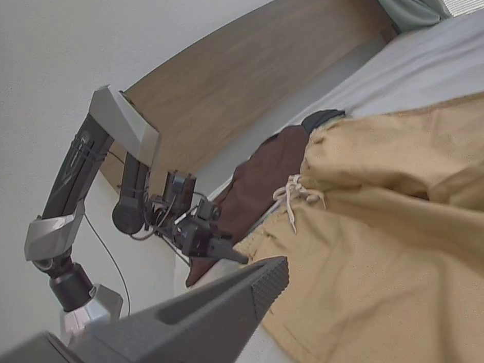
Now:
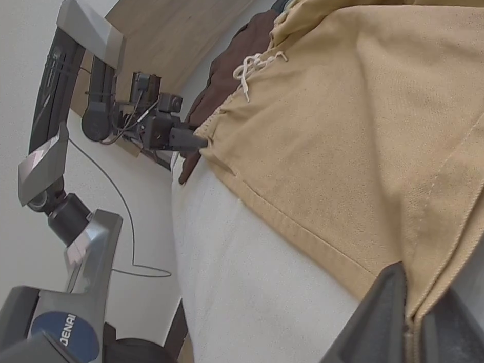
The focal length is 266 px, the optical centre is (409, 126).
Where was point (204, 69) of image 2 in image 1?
[226, 160]
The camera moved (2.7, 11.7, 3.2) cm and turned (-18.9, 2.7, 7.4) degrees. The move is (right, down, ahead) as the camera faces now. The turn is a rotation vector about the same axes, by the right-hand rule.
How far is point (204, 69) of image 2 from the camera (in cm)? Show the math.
Match in image 1: (226, 160)
Lens distortion: too large to triangulate
Depth by eye ≈ 81.7 cm
